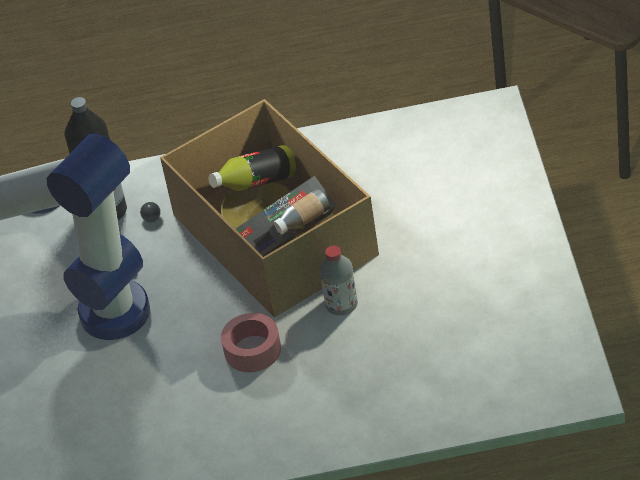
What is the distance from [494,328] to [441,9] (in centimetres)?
201.1

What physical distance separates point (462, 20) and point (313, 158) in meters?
1.70

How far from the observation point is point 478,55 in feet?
20.68

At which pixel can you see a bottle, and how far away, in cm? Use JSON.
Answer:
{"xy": [255, 169], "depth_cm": 481.5}

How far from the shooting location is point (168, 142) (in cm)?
621.3

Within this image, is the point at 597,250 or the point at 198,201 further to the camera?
the point at 597,250

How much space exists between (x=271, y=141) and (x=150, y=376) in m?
0.63

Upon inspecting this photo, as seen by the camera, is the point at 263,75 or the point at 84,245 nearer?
the point at 84,245

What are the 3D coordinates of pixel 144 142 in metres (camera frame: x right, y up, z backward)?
(-0.464, 0.258, -6.224)

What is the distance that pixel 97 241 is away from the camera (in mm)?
4531

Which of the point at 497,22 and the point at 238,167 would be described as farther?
the point at 497,22

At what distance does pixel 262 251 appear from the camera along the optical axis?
470.4 cm

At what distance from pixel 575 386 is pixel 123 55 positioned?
237.6 cm

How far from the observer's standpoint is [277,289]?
15.273 feet

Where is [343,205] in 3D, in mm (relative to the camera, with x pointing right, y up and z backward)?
(48, 70, -4801)

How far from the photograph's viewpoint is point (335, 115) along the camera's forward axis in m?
6.21

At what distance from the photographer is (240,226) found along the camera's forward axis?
4.71 meters

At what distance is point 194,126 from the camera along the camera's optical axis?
624.4 cm
